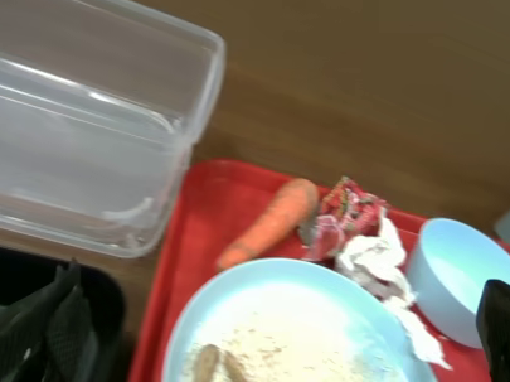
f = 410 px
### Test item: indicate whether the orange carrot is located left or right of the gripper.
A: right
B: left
A

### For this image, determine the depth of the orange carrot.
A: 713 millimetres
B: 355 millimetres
B

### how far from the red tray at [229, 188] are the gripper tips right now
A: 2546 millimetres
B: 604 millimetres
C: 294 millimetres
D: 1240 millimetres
C

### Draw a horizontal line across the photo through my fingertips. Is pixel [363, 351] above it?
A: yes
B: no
B

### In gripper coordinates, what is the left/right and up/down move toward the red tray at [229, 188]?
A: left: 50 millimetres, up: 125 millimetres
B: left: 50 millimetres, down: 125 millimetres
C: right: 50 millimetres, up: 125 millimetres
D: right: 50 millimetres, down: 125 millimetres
B

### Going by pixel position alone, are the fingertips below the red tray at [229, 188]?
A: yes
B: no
A

